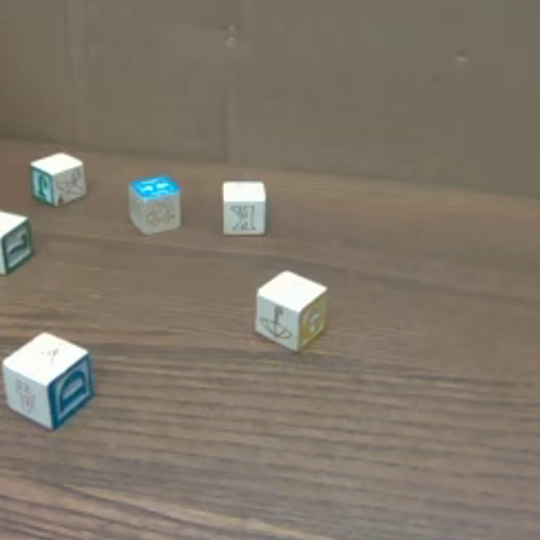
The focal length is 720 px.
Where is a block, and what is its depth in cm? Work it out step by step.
Location: (47, 375)
Opposite edges: (7, 356), (88, 401)
Span in pixels = √((88 − 7)² + (401 − 356)²) = 93 px
Real span ≈ 4.5 cm
Distance from the camera = focal length × real span / span in pixels = 720 × 4.5 / 93 = 34.8 cm
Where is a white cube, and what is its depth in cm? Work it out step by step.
Location: (288, 297)
Opposite edges: (258, 296), (325, 325)
Span in pixels = √((325 − 258)² + (325 − 296)²) = 73 px
Real span ≈ 4.3 cm
Distance from the camera = focal length × real span / span in pixels = 720 × 4.3 / 73 = 42.4 cm
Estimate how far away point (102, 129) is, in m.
0.67
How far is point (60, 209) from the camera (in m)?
0.56
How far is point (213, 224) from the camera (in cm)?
54.4
